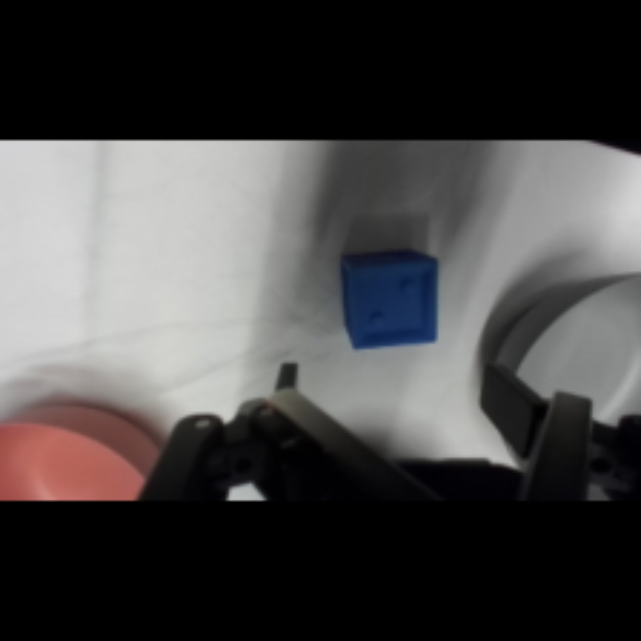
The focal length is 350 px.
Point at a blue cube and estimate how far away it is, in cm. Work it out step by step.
Pixel: (390, 299)
Edges: (344, 300), (436, 300)
Size in the image = 436 - 344 = 92 px
True size: about 5.9 cm
Depth = focal length * true size / size in the image = 350 * 5.9 / 92 = 22.4 cm
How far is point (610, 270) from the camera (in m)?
0.271
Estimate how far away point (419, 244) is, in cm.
26.0
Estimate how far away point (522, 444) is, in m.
0.120
